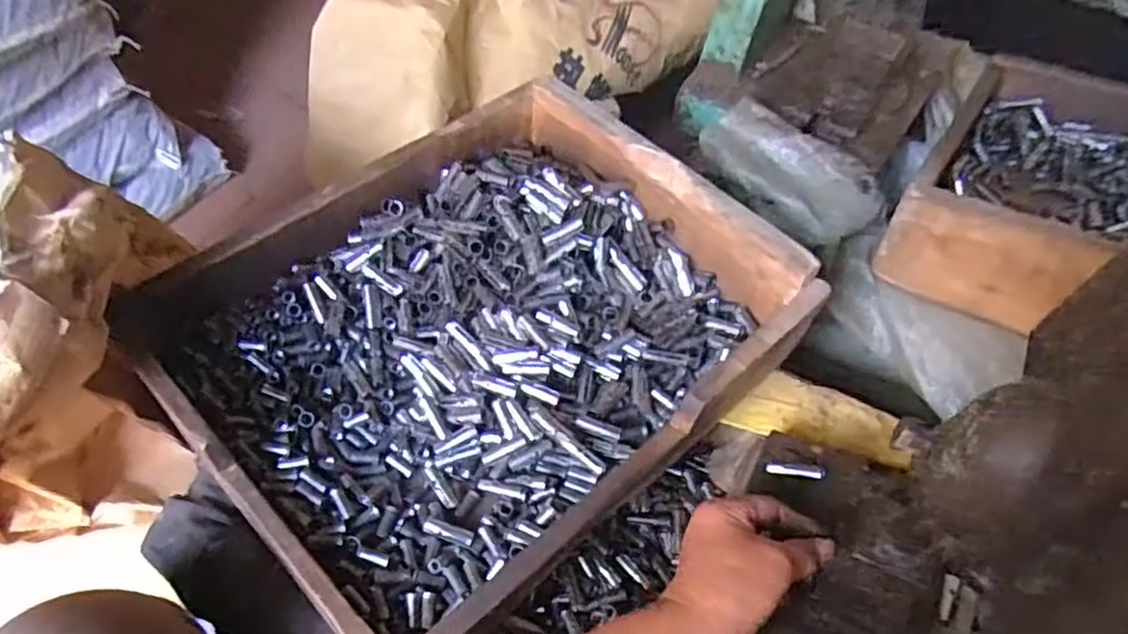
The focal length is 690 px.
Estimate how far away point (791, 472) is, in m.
0.512
